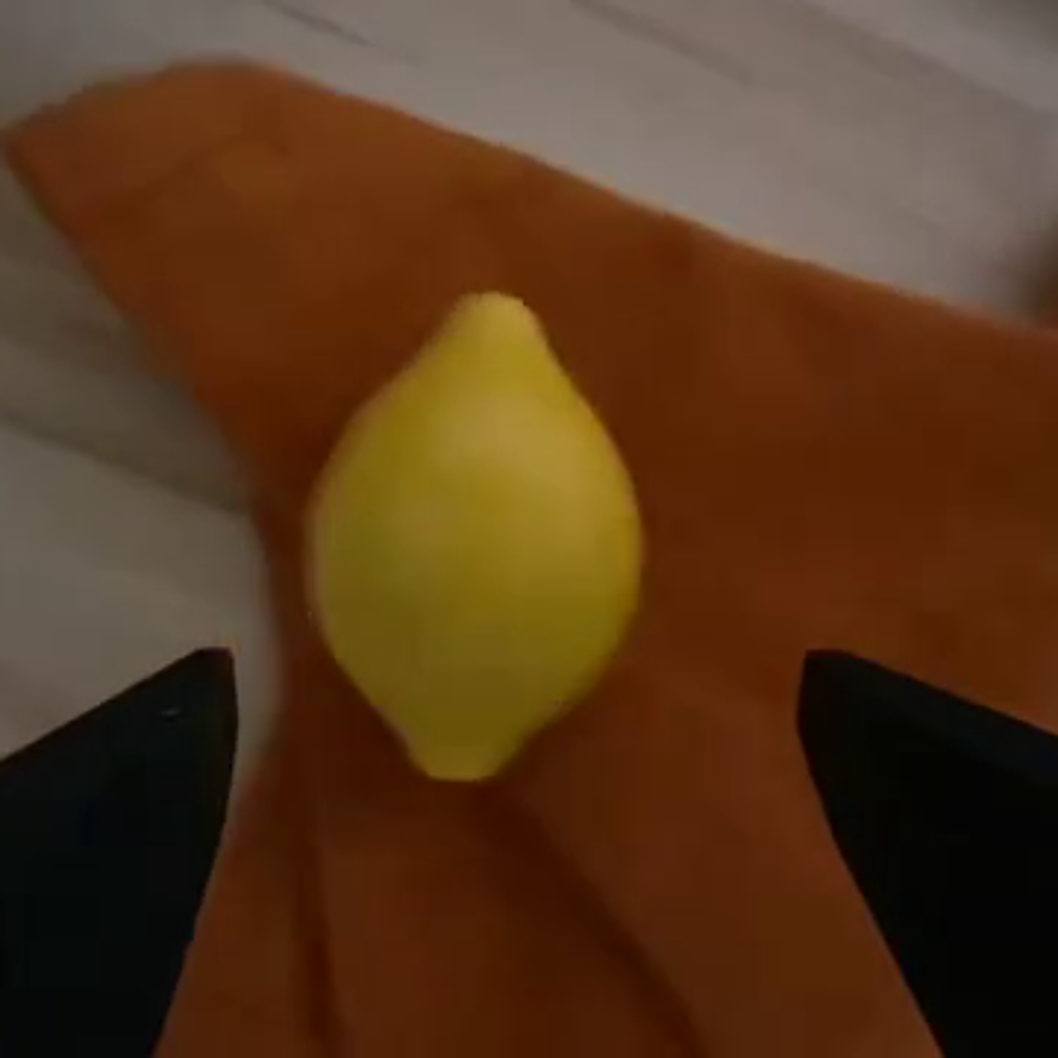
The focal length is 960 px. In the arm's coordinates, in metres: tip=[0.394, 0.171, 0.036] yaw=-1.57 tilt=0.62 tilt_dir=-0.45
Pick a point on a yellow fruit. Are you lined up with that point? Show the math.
Yellow fruit: pixel (477, 542)
Spot straight below the gripper: (490, 707)
Error right in the image: about -0.005 m
Error up in the image: about 0.019 m
Image right, in the arm's axes = (cos(yaw), sin(yaw)) = (cos(-1.57), sin(-1.57)) = (0.001, -1.000)
Image up, in the arm's axes = (-sin(yaw), cos(yaw)) = (1.000, 0.001)
Move = error right * image right + error up * image up = -0.005 * (0.001, -1.000) + 0.019 * (1.000, 0.001) = (0.019, 0.005) m
Goal = tip + move = (0.394, 0.171) + (0.019, 0.005) = (0.413, 0.176) m
Length of the move = sqrt(0.019^2 + 0.005^2) = 0.01965 m
Lined up (within 0.02 m)? 0.01965 < 0.02, so yes
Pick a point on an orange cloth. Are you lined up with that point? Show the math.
Orange cloth: pixel (1027, 509)
Spot straight below the gripper: (490, 707)
Error right in the image: about 0.070 m
Error up in the image: about 0.026 m
Image right, in the arm's axes = (cos(yaw), sin(yaw)) = (cos(-1.57), sin(-1.57)) = (0.001, -1.000)
Image up, in the arm's axes = (-sin(yaw), cos(yaw)) = (1.000, 0.001)
Move = error right * image right + error up * image up = 0.070 * (0.001, -1.000) + 0.026 * (1.000, 0.001) = (0.026, -0.070) m
Goal = tip + move = (0.394, 0.171) + (0.026, -0.070) = (0.420, 0.101) m
Length of the move = sqrt(0.026^2 + (-0.070)^2) = 0.075 m
Lined up (within 0.02 m)? 0.075 >= 0.02, so no
